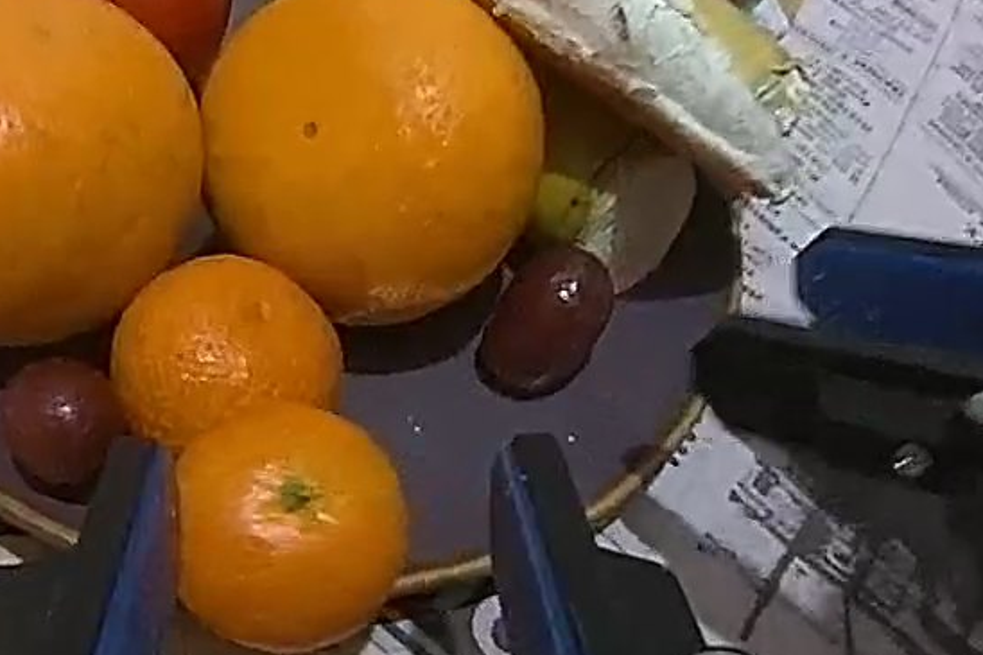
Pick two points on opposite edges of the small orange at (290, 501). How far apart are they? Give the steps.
Real size ≈ 3.5 cm
Edges: (287, 401), (297, 654)
Size in pixels = √((297 − 287)² + (654 − 401)²) = 253 px
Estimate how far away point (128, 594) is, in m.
0.090
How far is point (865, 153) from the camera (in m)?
0.270
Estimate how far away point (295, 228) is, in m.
0.183
